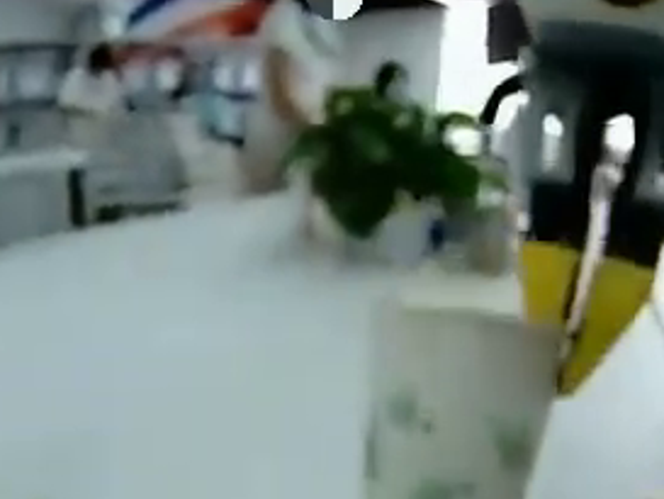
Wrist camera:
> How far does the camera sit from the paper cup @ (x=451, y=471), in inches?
5.6 in
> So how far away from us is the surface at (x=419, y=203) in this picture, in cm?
87.7 cm
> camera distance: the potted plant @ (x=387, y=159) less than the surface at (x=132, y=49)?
Yep
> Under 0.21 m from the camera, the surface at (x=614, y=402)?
Nope
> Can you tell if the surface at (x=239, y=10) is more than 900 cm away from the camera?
Nope
